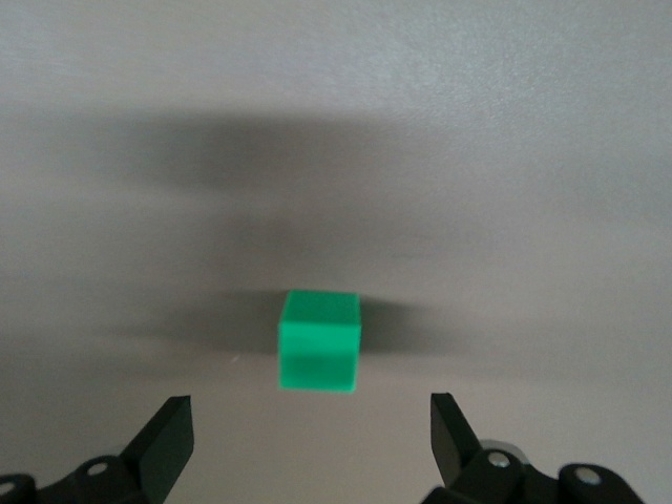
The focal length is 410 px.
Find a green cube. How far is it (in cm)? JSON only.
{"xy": [320, 322], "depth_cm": 18.5}
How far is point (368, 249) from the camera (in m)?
0.201
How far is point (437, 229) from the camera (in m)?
0.197
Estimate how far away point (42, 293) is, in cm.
21.2
